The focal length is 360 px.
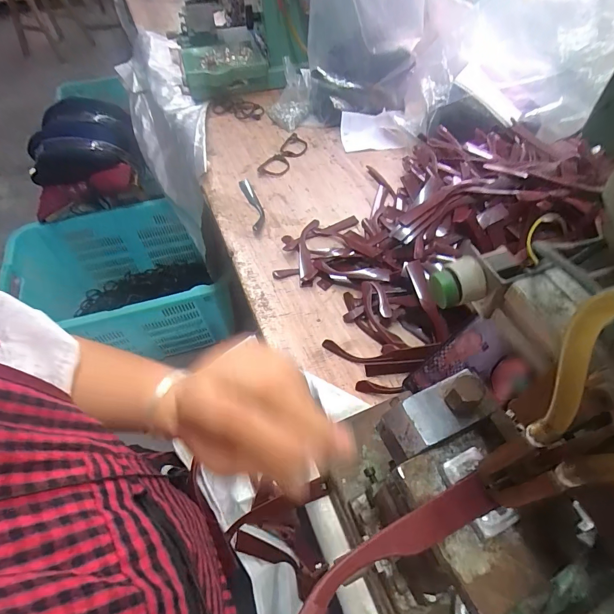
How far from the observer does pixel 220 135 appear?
0.896m

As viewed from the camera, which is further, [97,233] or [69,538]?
[97,233]

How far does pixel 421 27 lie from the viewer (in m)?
0.770

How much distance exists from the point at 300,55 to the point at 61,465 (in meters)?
1.138

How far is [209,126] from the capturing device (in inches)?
36.58

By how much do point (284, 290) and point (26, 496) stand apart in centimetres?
40.9

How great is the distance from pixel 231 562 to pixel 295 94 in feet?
3.196

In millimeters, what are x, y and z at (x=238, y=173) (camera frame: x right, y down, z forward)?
(-148, -289, 796)

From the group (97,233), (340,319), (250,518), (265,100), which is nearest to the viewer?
(250,518)

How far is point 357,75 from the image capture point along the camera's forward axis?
836 millimetres

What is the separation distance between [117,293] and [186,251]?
0.403 m

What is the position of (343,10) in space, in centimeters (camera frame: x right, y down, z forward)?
(7.9, -63.5, 78.9)

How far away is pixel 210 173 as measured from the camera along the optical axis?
0.800 metres

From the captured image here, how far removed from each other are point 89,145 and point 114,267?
54.3cm

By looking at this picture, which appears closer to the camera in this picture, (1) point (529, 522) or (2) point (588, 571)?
(1) point (529, 522)

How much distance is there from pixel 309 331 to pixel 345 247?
18.1 centimetres

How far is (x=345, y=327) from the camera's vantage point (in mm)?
523

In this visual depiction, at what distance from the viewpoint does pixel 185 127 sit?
91.2 centimetres

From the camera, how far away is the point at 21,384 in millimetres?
239

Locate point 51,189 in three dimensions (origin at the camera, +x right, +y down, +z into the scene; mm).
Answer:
(-942, -432, 1366)

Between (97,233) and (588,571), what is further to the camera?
(97,233)

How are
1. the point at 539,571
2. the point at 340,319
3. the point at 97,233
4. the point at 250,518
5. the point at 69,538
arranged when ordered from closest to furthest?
the point at 539,571 → the point at 69,538 → the point at 250,518 → the point at 340,319 → the point at 97,233

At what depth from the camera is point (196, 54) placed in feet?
3.373
